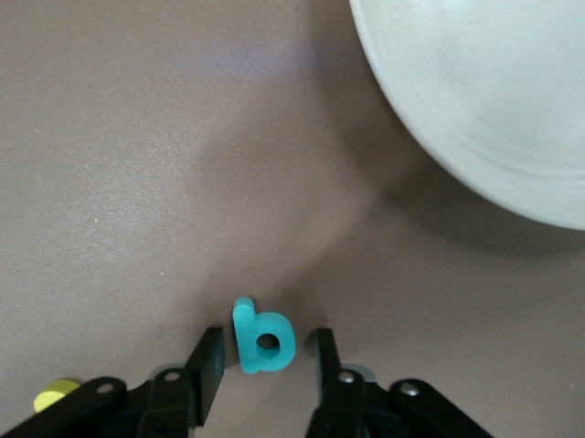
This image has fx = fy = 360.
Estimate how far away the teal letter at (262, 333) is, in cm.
15.2
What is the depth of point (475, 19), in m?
0.133
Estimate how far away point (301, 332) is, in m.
0.158
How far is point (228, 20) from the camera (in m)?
0.135
